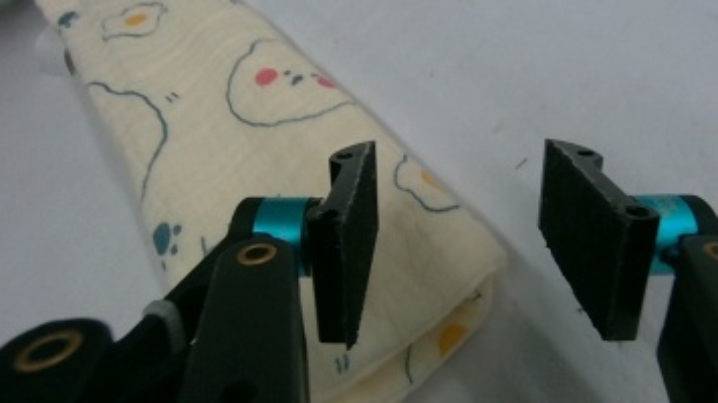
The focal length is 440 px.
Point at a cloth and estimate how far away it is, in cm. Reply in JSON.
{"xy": [228, 119], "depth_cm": 15.3}
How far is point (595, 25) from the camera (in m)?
0.145
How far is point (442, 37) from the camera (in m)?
0.164
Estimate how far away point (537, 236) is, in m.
0.116
